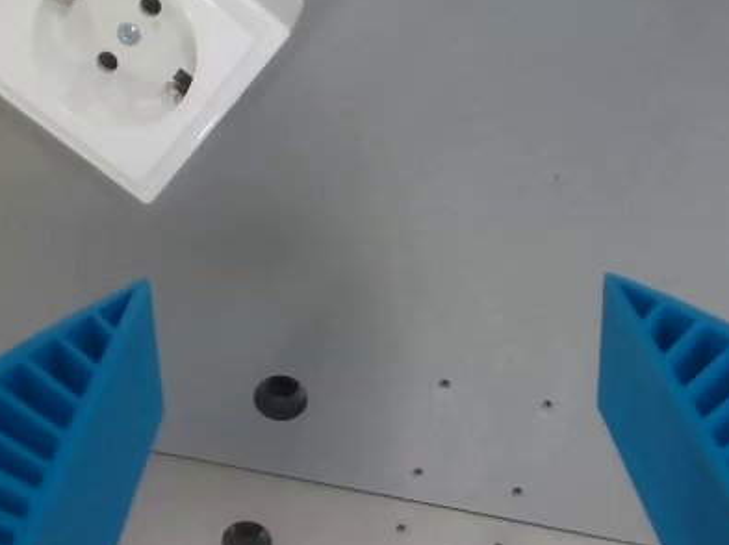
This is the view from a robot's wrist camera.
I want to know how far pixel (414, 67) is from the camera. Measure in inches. 13.1in
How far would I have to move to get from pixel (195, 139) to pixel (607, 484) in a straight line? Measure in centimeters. 19.6cm
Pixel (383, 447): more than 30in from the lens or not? no
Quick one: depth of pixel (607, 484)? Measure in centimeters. 39.2cm
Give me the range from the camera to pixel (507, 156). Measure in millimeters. 343mm
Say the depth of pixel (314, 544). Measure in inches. 15.8in
